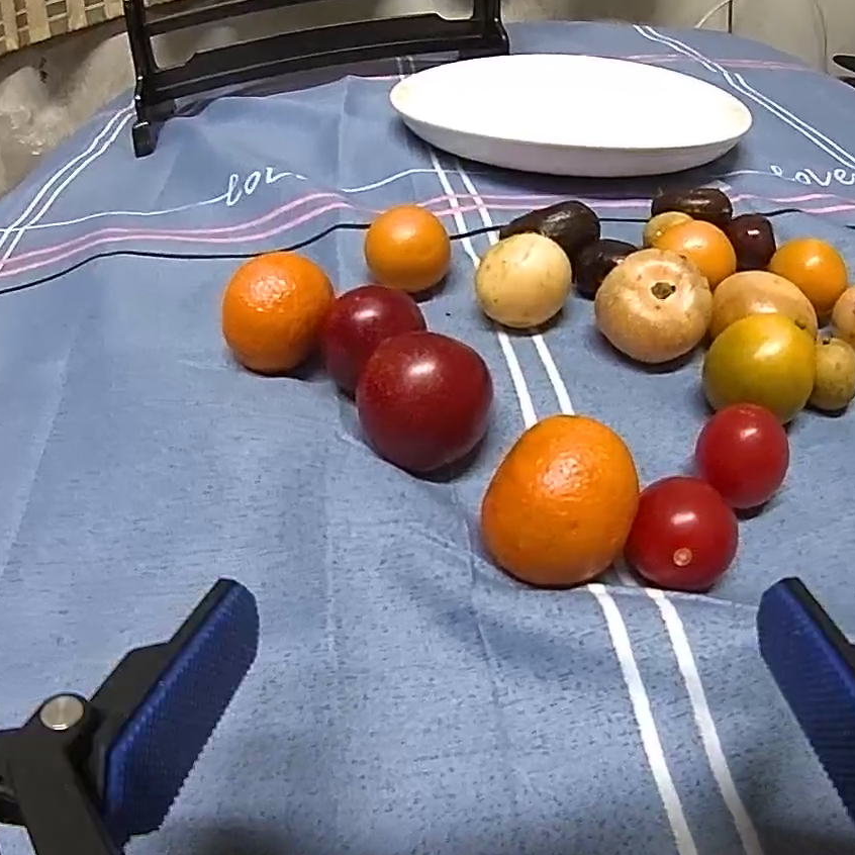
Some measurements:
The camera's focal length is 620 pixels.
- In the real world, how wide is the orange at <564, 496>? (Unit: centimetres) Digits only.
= 3.6
